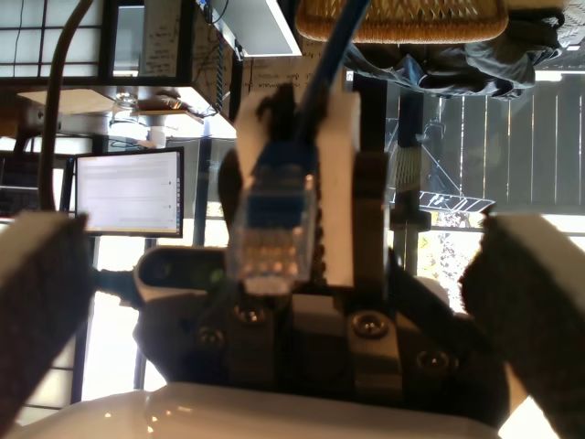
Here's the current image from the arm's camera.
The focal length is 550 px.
Is pixel (x=232, y=23) nearer to the point the photo was taken from than pixel (x=502, y=194)? -> Yes.
the camera and pixel (x=465, y=15) less than 2 feet apart? -> No.
Looking at this photo, what's the depth of pixel (x=144, y=144) in feet? -> 6.8 feet.
Between pixel (x=330, y=368) and pixel (x=540, y=33), which is nearer the lens? -> Pixel (x=330, y=368).
From this vantage point, how far off is pixel (x=50, y=281) in feet? -> 0.3 feet.
